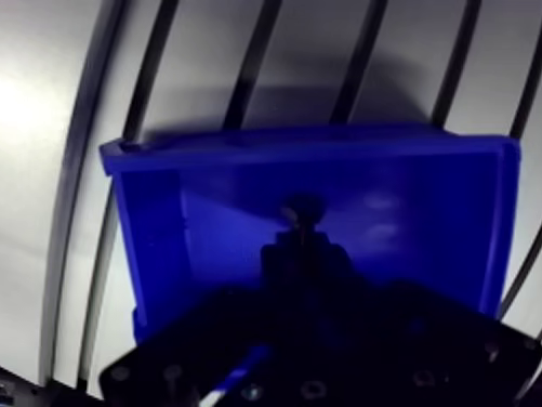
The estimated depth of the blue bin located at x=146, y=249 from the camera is 196 millimeters.
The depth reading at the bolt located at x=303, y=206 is 215 millimeters.
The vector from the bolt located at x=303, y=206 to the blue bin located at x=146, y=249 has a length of 82 millimeters.
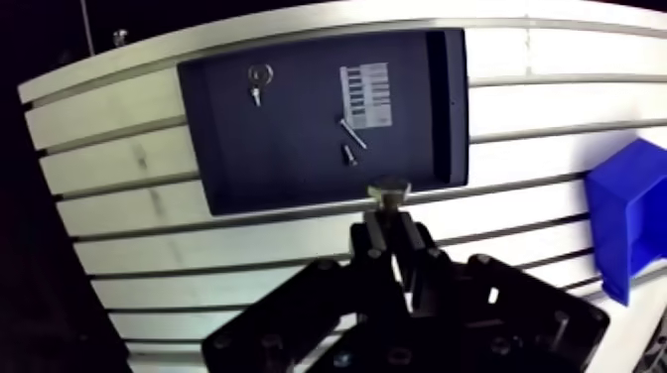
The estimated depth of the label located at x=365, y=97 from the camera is 286 millimeters.
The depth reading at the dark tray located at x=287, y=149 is 302 millimeters.
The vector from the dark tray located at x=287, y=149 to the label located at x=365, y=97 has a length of 74 millimeters.
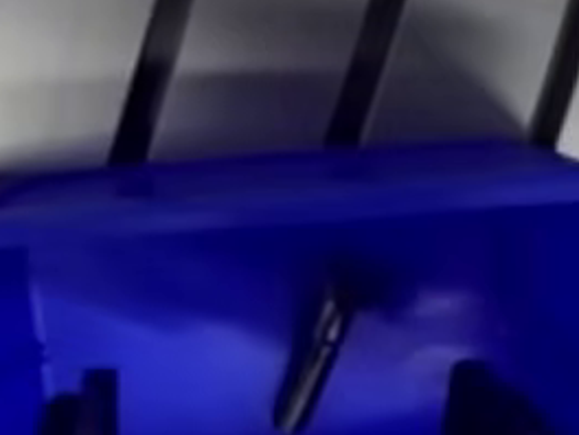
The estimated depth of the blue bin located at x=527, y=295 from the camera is 210 millimeters.
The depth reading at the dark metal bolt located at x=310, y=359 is 214 millimeters.
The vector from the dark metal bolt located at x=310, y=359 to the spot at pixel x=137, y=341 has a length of 46 millimeters.
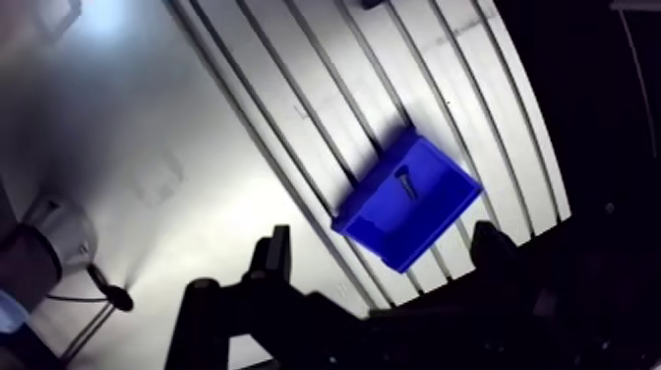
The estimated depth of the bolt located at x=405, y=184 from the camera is 484 millimeters.
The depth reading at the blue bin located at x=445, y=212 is 446 millimeters.
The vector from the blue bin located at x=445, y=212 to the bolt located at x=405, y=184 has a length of 66 millimeters.
